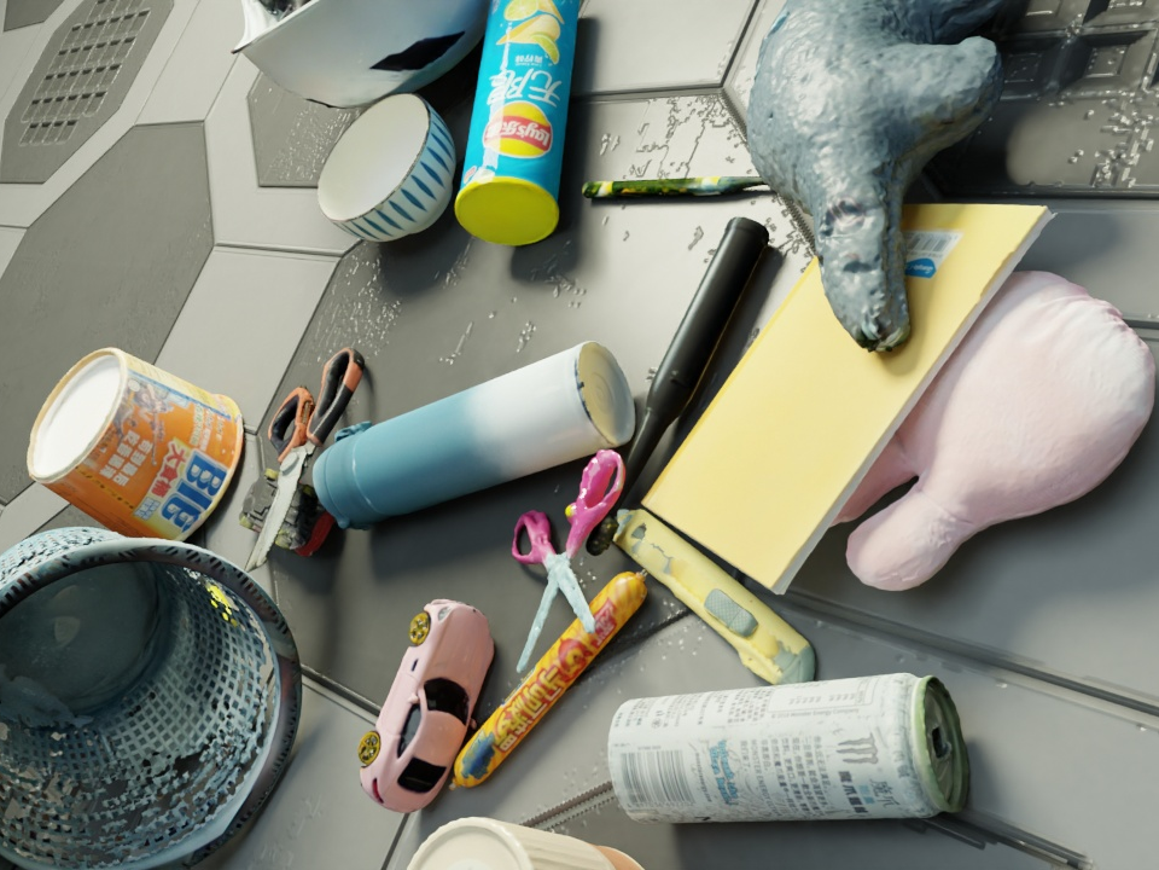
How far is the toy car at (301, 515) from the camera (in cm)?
80.7
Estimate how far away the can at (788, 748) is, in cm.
49.2
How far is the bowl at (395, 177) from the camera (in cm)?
85.9
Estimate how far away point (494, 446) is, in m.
0.66
